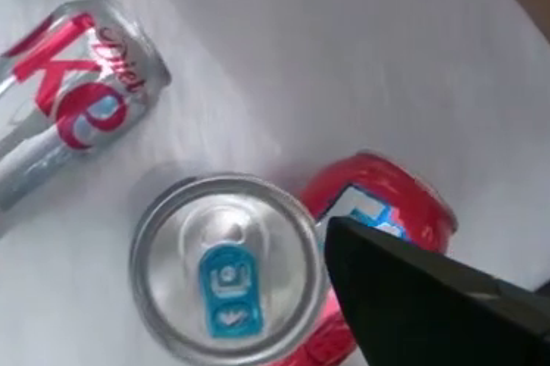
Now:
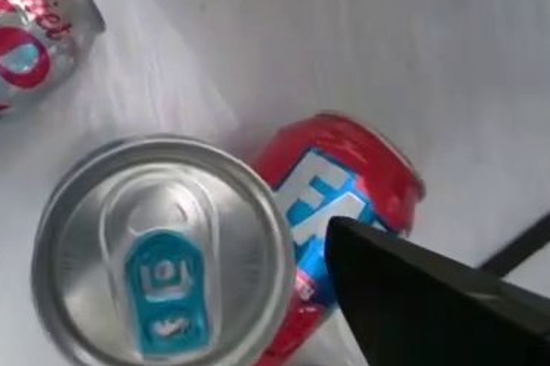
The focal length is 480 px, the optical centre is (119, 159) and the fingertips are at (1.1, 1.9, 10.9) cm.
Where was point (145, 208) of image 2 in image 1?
[213, 228]
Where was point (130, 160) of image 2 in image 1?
[201, 192]
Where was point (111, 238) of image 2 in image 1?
[187, 250]
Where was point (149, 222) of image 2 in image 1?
[216, 238]
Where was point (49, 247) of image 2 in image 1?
[142, 256]
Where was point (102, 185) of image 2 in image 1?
[180, 211]
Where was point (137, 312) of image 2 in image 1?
[207, 304]
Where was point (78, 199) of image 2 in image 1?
[163, 221]
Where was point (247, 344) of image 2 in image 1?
[292, 334]
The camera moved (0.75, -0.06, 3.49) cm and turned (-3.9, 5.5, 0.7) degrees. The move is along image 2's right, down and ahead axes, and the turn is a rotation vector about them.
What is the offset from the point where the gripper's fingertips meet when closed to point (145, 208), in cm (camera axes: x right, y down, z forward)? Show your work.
Same point in image 1: (213, 228)
Lens distortion: small
With the camera's turn undone = (213, 228) rotated by (3.9, -5.5, -0.7) degrees = (166, 193)
Shift in x = 166 - 145 = 21 px
Pixels from centre = 166 - 119 = 47 px
Depth = (focal length * move right - pixels from centre * move ahead) / shift = (480 * 0.75 - 47 * 3.49) / 21 = (360 - 164.03) / 21 = 195.97 / 21 = 9.3 cm
Right of the camera = (x - centre x) * depth / focal length = (145 - 119) * 9.3 / 480 = 0.5 cm
Down from the camera = (y - centre y) * depth / focal length = (208 - 159) * 9.3 / 480 = 0.9 cm
From the fingertips = (right, down, depth) - fingertips = (0.5, 0.9, 9.3) - (1.1, 1.9, 10.9) = (-0.6, -1.0, -1.6) cm
Between the fingers? maybe
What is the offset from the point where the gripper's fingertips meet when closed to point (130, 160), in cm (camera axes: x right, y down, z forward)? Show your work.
Same point in image 1: (201, 192)
Lens distortion: small
With the camera's turn undone = (201, 192) rotated by (3.9, -5.5, -0.7) degrees = (154, 158)
Shift in x = 154 - 130 = 24 px
Pixels from centre = 154 - 119 = 35 px
Depth = (focal length * move right - pixels from centre * move ahead) / shift = (480 * 0.75 - 35 * 3.49) / 24 = (360 - 122.15) / 24 = 237.85 / 24 = 9.9 cm
Right of the camera = (x - centre x) * depth / focal length = (130 - 119) * 9.9 / 480 = 0.2 cm
Down from the camera = (y - centre y) * depth / focal length = (160 - 159) * 9.9 / 480 = 0.0 cm
From the fingertips = (right, down, depth) - fingertips = (0.2, 0.0, 9.9) - (1.1, 1.9, 10.9) = (-0.9, -1.9, -1.0) cm
Between the fingers? no
